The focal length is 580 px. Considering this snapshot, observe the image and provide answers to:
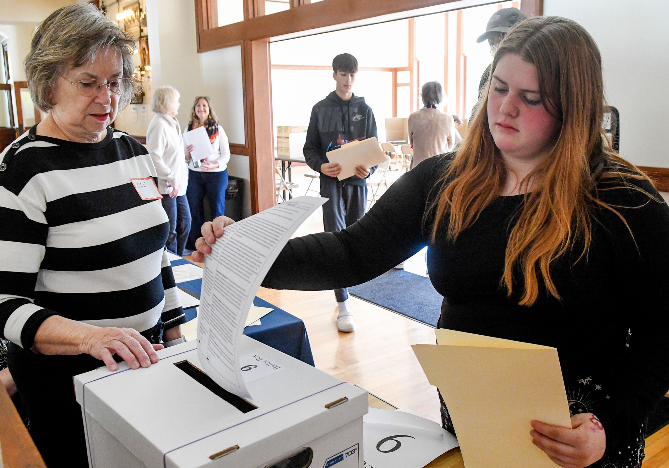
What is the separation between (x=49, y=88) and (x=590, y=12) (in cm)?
270

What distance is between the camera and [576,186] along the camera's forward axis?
3.18 feet

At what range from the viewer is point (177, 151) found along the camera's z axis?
16.5 ft

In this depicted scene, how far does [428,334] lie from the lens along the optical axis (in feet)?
12.4

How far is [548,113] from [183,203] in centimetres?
479

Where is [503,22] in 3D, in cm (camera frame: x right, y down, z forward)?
(65, -82, 221)

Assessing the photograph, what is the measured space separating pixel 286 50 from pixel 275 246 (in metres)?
11.7

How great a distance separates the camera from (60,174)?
1197mm

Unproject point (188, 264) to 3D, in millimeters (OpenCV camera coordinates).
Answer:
(-653, 135, 2603)

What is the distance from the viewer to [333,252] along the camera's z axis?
1124mm

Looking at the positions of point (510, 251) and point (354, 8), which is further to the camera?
point (354, 8)

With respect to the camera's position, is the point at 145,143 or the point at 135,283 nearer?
the point at 135,283

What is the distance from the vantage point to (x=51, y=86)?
49.8 inches

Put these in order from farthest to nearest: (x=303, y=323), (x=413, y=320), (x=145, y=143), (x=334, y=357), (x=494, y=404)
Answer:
(x=145, y=143), (x=413, y=320), (x=334, y=357), (x=303, y=323), (x=494, y=404)

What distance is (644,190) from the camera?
0.95 m

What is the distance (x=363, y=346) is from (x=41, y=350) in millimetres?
2695

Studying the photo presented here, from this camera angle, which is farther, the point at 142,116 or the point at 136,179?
the point at 142,116

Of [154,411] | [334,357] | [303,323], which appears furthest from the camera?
[334,357]

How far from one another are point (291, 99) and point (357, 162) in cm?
879

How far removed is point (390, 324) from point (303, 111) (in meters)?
8.99

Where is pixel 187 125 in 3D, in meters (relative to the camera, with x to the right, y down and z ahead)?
(-1.70, -1.26, 6.72)

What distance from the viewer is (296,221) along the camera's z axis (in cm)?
67

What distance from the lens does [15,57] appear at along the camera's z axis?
42.6 ft
